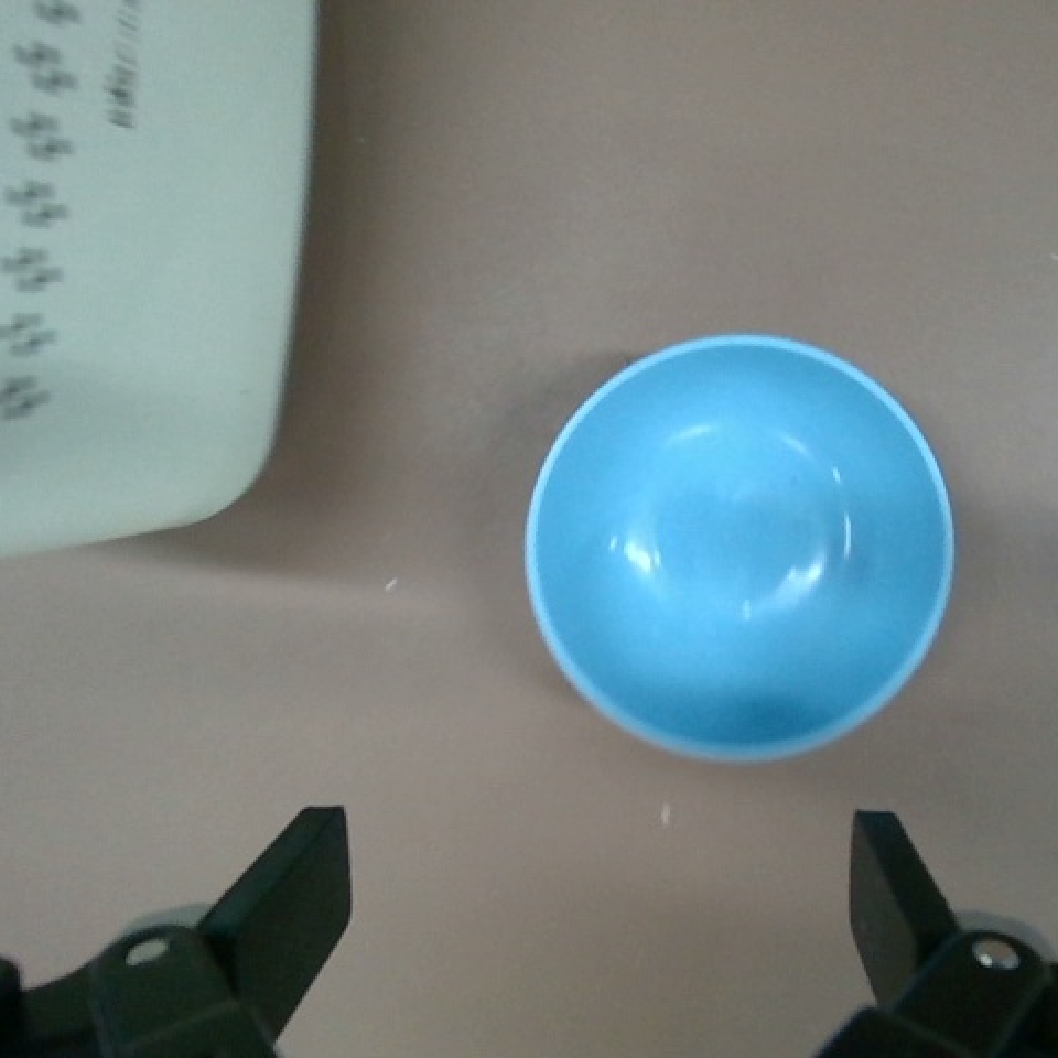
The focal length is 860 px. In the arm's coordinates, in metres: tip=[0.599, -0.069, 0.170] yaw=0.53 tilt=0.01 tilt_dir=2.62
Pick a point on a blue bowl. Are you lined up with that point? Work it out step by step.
Blue bowl: pixel (741, 541)
Going straight down, the gripper lands at: (623, 705)
Gap right in the image: about 0.042 m
Gap up in the image: about 0.050 m
Image right, in the arm's axes = (cos(yaw), sin(yaw)) = (cos(0.53), sin(0.53)) = (0.863, 0.506)
Image up, in the arm's axes = (-sin(yaw), cos(yaw)) = (-0.506, 0.863)
Move = gap right * image right + gap up * image up = 0.042 * (0.863, 0.506) + 0.050 * (-0.506, 0.863) = (0.011, 0.064) m
New position = tip + move = (0.599, -0.069) + (0.011, 0.064) = (0.610, -0.005) m
Length of the move = sqrt(0.011^2 + 0.064^2) = 0.065 m
Lined up (within 0.02 m)? 0.065 >= 0.02, so no
